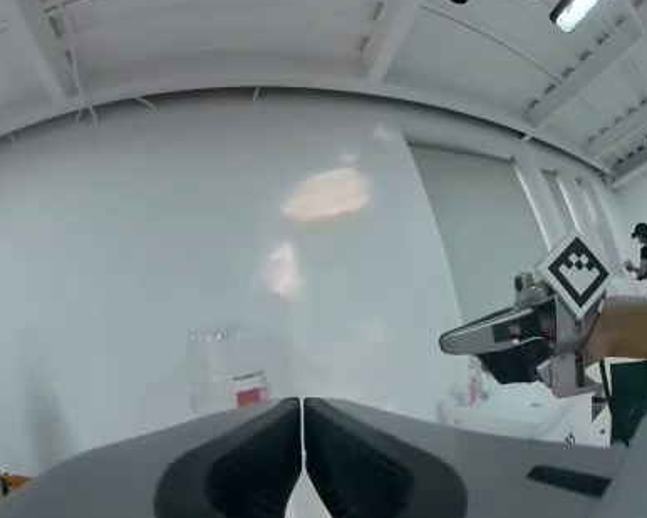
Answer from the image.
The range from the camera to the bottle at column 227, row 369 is 63.3 centimetres.
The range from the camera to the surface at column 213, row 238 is 107.0 centimetres.
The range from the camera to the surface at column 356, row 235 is 123.8 centimetres.
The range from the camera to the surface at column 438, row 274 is 128.8 centimetres.
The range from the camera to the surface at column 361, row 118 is 153.4 centimetres.
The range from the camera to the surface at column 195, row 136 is 121.8 centimetres.
